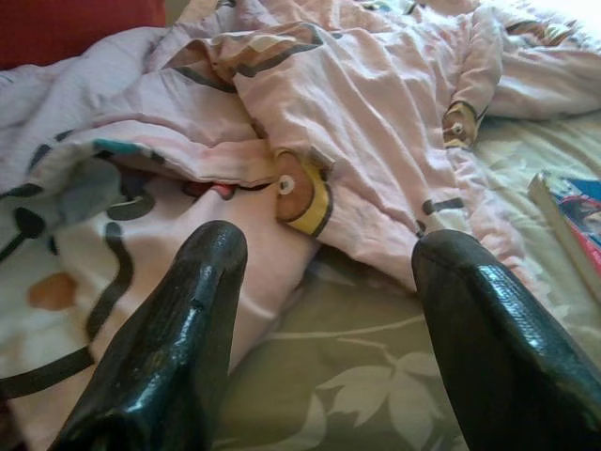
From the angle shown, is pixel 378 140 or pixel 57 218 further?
pixel 378 140

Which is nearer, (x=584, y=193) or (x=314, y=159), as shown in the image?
(x=314, y=159)

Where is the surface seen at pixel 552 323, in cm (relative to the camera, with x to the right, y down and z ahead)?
(4.1, 1.6, 6.1)

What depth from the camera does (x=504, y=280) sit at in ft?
0.23

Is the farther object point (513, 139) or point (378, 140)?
point (513, 139)

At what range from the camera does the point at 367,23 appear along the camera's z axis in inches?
24.25

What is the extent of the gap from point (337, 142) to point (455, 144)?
15.2cm

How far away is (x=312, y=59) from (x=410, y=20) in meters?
0.50

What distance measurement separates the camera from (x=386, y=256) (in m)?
0.24

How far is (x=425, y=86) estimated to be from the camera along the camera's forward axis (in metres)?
0.37

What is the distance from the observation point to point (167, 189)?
25.7cm

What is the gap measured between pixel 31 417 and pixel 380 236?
208mm

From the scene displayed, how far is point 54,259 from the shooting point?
0.699ft

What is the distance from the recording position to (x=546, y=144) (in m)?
0.41

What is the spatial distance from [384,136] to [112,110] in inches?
8.20

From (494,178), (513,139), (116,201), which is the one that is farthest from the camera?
(513,139)

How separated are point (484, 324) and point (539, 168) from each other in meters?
0.39

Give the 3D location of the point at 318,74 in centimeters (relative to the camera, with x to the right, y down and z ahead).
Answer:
(1.5, -12.1, 30.3)

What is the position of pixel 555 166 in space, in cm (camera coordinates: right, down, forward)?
(26.4, -6.1, 38.8)

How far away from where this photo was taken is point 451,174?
0.32m

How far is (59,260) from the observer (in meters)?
0.21

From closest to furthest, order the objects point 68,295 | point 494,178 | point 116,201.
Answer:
1. point 68,295
2. point 116,201
3. point 494,178

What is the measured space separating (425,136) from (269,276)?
8.10 inches
